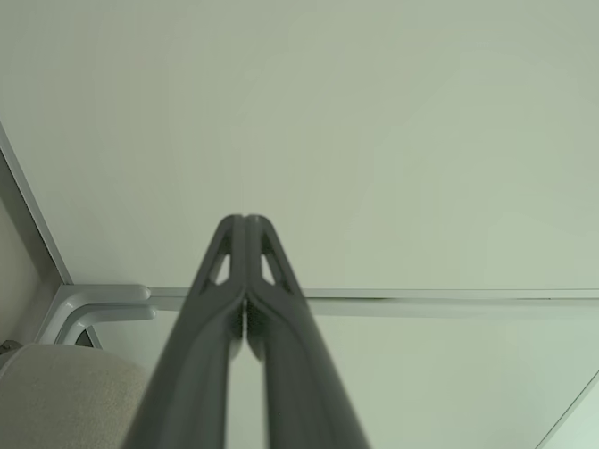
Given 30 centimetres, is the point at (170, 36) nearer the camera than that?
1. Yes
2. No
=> 2.
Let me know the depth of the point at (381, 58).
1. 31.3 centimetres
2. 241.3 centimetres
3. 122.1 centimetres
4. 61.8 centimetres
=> 4.
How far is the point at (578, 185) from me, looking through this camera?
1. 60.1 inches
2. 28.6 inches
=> 2.
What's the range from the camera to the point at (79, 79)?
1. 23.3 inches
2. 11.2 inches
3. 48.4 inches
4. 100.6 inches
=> 1.
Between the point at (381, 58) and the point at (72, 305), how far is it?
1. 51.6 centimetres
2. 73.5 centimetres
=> 2.
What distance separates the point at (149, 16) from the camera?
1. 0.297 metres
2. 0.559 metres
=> 2.
